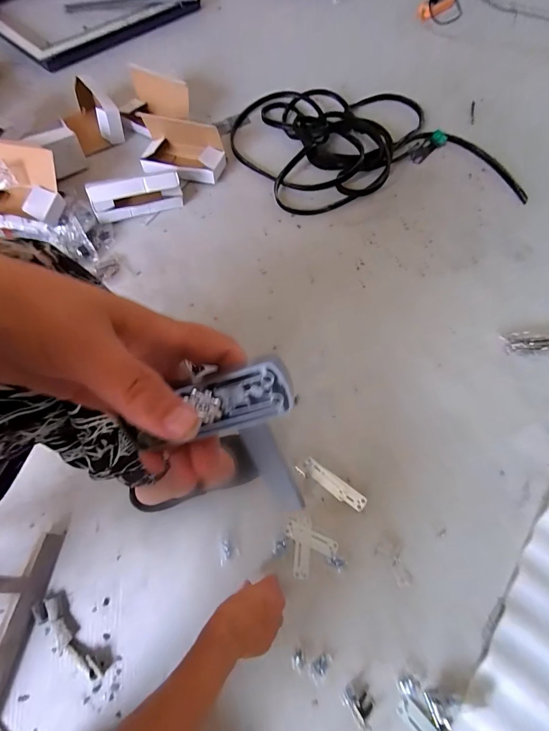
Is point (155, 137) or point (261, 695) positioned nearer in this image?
point (261, 695)

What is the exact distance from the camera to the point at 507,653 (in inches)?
21.30

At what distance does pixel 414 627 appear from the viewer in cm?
55.9

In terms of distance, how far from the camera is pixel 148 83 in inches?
40.45

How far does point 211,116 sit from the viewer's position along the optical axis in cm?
113.8

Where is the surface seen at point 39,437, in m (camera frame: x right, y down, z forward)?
(-0.196, 0.060, 0.295)

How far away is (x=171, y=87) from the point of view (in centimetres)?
102.2

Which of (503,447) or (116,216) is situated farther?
(116,216)

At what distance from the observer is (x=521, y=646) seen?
546mm

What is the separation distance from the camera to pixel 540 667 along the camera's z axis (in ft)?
1.763

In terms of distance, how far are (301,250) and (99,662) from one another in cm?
89.8

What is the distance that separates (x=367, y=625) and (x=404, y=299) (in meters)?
0.649

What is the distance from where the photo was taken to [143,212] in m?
0.928

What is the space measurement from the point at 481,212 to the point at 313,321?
23.44 inches

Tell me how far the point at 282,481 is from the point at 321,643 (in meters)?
0.249

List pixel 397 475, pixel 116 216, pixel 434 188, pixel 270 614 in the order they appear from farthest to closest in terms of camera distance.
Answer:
1. pixel 434 188
2. pixel 116 216
3. pixel 397 475
4. pixel 270 614

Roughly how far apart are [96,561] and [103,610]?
2.91 inches

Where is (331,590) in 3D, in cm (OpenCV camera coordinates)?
(9.4, 37.2, 58.2)

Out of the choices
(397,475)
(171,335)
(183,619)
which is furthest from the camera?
(397,475)

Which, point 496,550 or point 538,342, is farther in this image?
point 538,342

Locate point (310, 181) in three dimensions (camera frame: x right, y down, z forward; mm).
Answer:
(103, -530, 1015)

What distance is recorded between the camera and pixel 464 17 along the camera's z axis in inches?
57.44

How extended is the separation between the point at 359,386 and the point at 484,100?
1.124m
